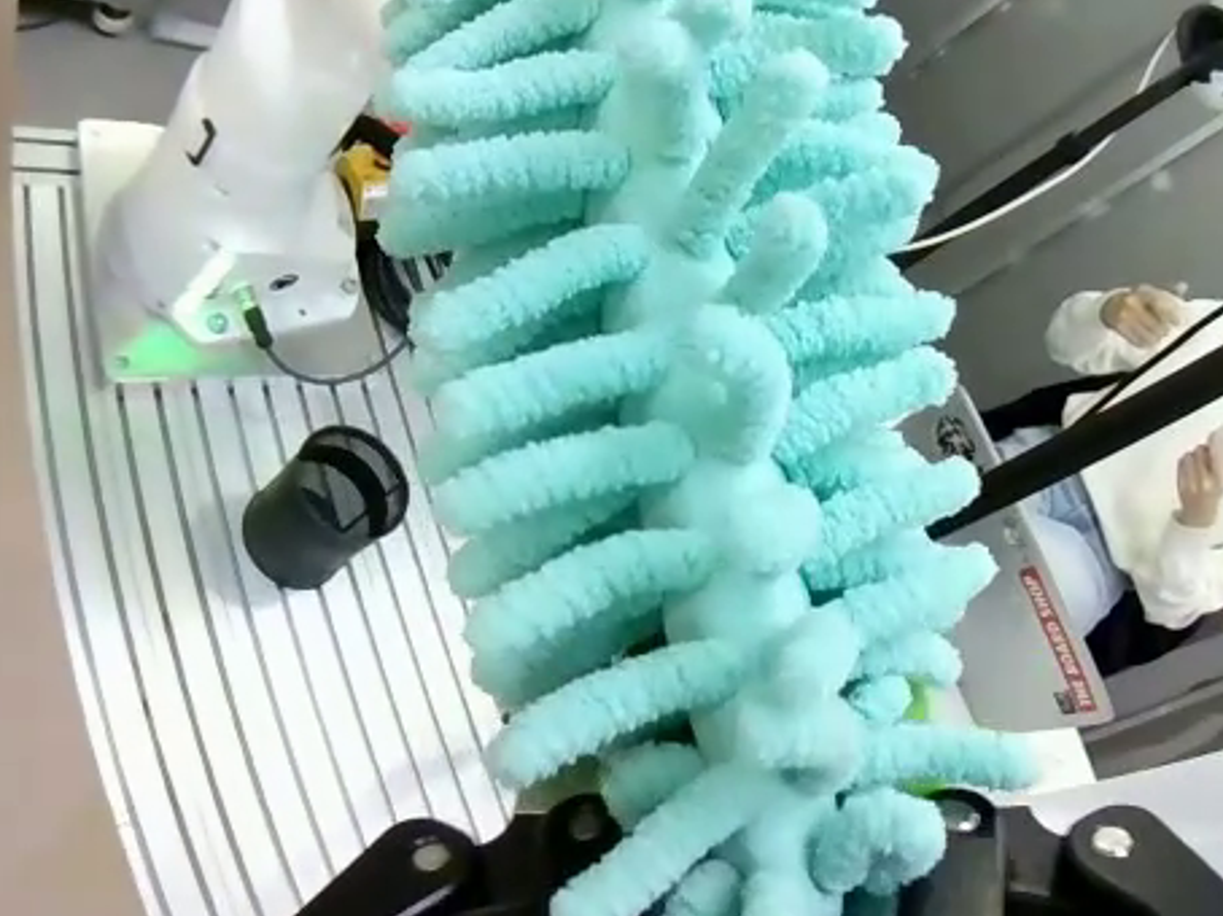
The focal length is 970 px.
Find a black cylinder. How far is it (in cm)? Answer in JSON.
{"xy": [335, 499], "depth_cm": 49.2}
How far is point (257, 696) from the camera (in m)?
0.485
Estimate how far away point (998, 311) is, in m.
2.296
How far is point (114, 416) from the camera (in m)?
0.501
